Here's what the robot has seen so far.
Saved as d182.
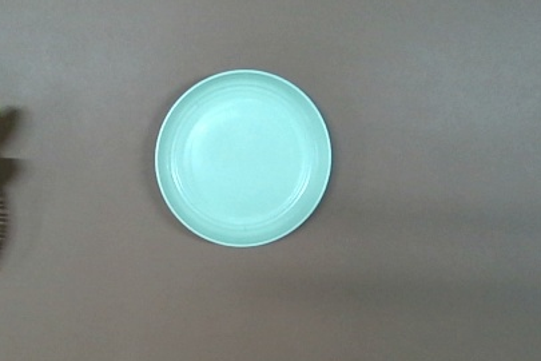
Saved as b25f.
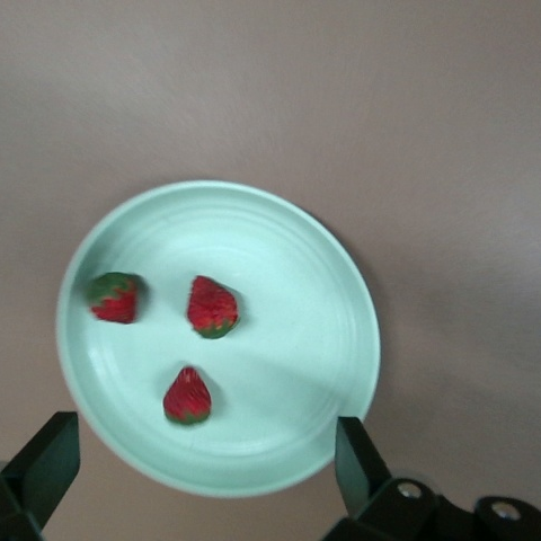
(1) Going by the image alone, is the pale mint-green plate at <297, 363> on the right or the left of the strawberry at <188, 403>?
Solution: right
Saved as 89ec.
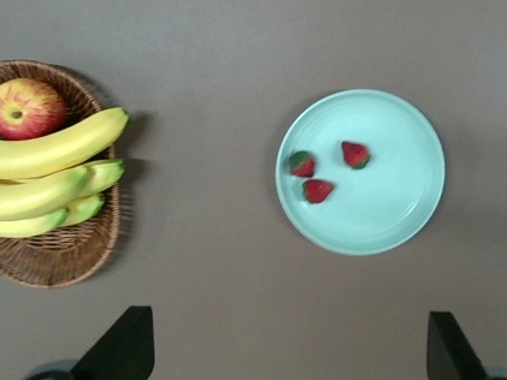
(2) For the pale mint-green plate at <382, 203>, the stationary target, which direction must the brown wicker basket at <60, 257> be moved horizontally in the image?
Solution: right
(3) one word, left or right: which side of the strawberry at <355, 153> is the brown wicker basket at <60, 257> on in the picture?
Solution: left
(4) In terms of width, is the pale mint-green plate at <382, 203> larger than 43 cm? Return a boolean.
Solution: false
